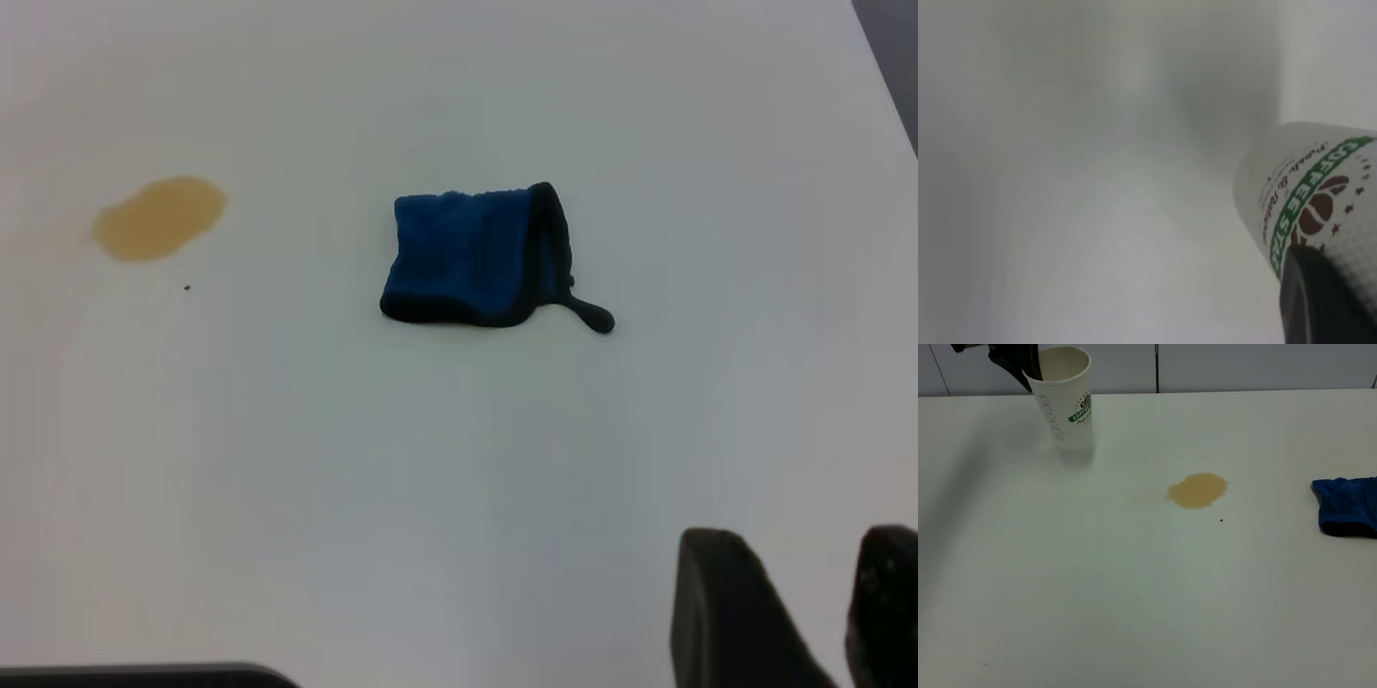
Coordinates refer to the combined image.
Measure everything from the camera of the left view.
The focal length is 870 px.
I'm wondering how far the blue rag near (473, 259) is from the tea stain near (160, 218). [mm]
Around 227mm.

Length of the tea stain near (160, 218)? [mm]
Around 90mm.

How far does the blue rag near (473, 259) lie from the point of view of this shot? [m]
Around 0.574m.

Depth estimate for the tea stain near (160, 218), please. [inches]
Around 24.4in.

